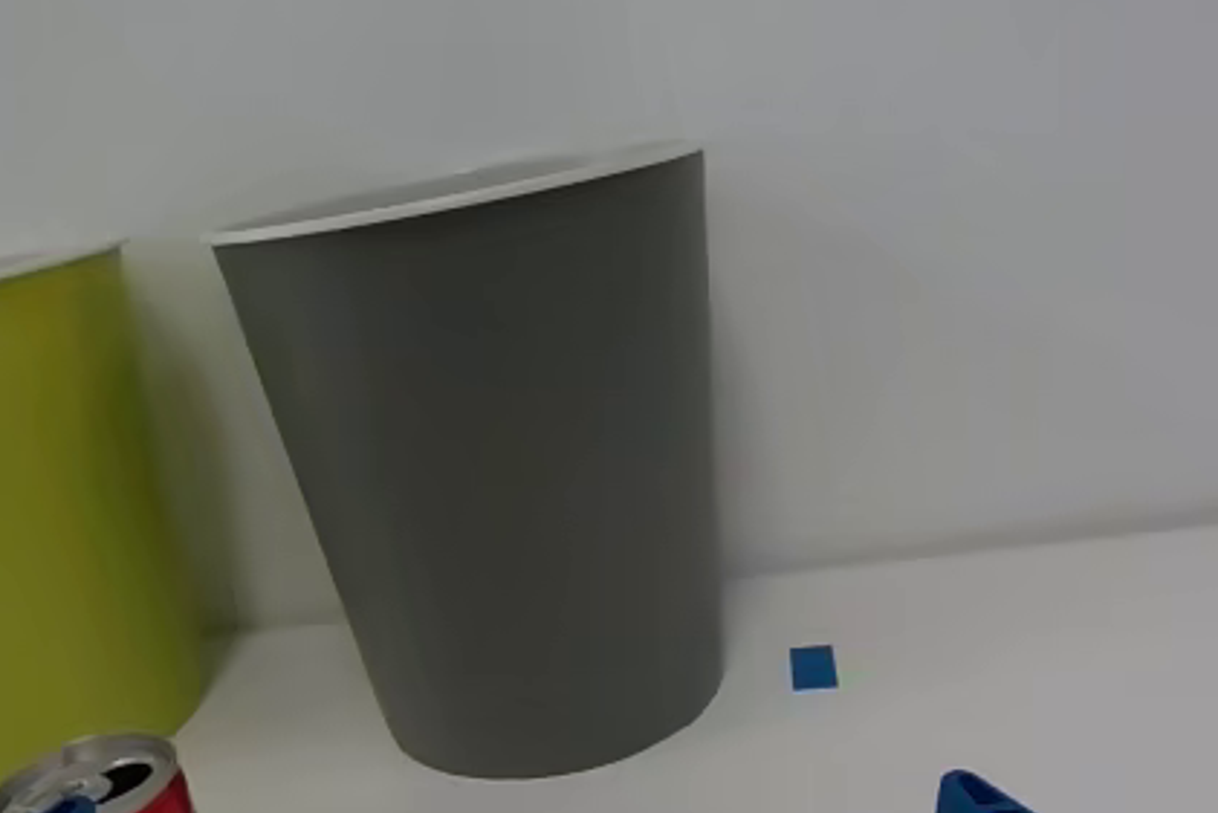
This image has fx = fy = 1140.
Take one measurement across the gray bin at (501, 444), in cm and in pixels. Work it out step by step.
Real size ≈ 16.2 cm
Edge pixels: (315, 518), (710, 431)
Size in pixels = √((710 - 315)² + (518 - 431)²) = 404 px
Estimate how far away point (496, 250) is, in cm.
37.4
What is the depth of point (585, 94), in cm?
53.7
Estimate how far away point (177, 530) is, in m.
0.575
